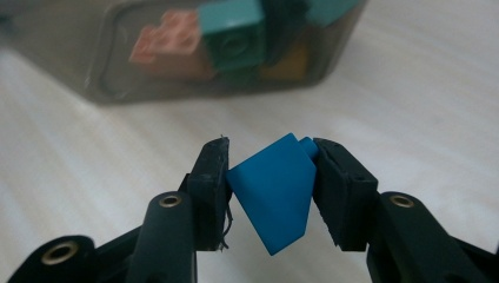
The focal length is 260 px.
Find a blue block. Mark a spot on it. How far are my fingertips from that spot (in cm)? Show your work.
Where the fingertips would meet: pixel (269, 156), depth ~ 11.2 cm
Blue block: pixel (273, 197), depth ~ 8.9 cm
Forward = object depth - fingertip depth = 8.9 - 11.2 = -2.3 cm
Right of the fingertips ~ 0.0 cm
Down from the fingertips ~ 1.3 cm
Distance = sqrt(forward**2 + right**2 + down**2) = sqrt((-2.3)**2 + 0.0**2 + 1.3**2) = 2.6 cm
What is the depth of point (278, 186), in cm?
9.0
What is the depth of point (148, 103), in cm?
19.3
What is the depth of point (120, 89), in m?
0.20
